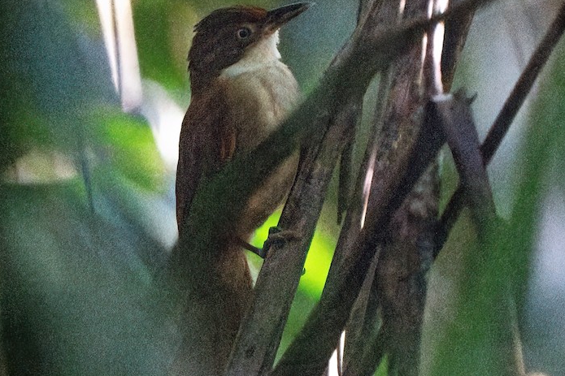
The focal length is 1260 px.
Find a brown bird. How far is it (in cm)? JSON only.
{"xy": [232, 131], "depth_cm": 53.1}
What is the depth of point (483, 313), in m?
0.40
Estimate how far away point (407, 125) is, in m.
0.46
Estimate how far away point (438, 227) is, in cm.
44.5
